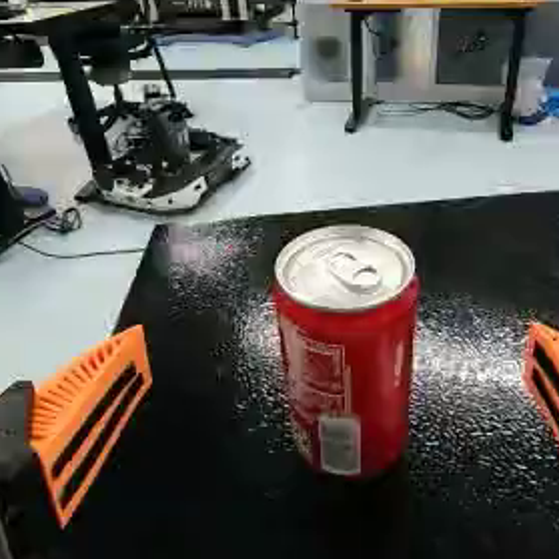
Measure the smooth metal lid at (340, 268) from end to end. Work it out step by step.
Real size: about 5.4 cm
Opposite edges: (275, 268), (413, 268)
Apparent size = 413 - 275 = 138 px
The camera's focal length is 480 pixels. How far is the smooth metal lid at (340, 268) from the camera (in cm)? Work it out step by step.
Depth = focal length * real size / apparent size = 480 * 5.4 / 138 = 18.8 cm
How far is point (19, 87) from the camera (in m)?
4.038
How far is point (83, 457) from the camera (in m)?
0.137
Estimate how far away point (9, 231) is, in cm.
186.7
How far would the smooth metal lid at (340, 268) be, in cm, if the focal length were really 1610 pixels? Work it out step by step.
Depth = focal length * real size / apparent size = 1610 * 5.4 / 138 = 63.0 cm
